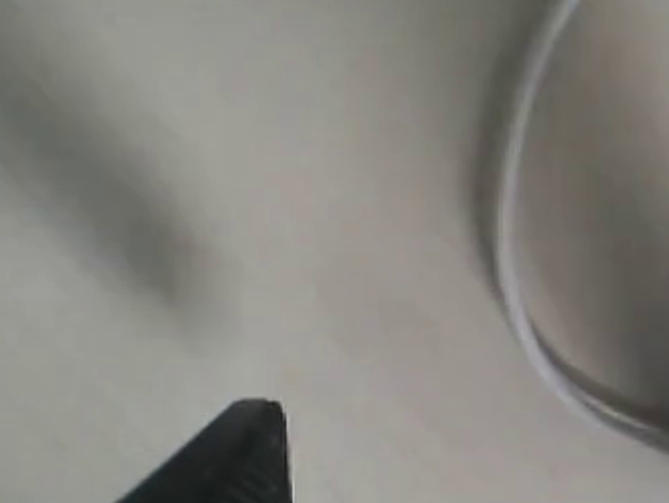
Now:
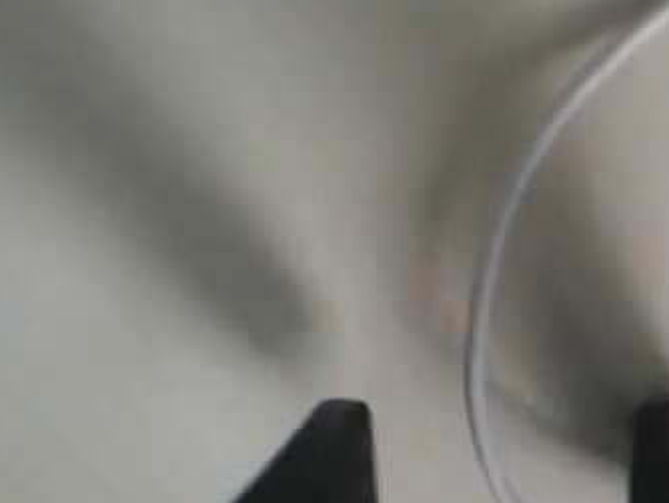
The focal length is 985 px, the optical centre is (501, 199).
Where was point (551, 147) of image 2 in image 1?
[579, 24]
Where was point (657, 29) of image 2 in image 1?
out of view
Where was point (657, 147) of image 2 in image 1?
out of view
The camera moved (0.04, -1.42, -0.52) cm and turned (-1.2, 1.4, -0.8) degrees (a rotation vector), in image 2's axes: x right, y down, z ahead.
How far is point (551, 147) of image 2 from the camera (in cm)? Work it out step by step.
In image 1: (579, 24)
Lens distortion: small
Corrected for the turn = (579, 24) rotated by (1.2, -1.4, 0.8) degrees = (558, 4)
Parallax in y = 4 - 147 = -143 px
Pixels from centre = 4 - 199 = -195 px
Depth = (focal length * move down - pixels from centre * move ahead) / parallax = (985 * (-1.42) - (-195) * (-0.52)) / (-143) = (-1398.7 - 101.4) / (-143) = -1500.1 / (-143) = 10.5 cm
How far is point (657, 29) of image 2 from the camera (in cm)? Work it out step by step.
In image 1: out of view, so can't triangulate
Depth ~ 9.6 cm
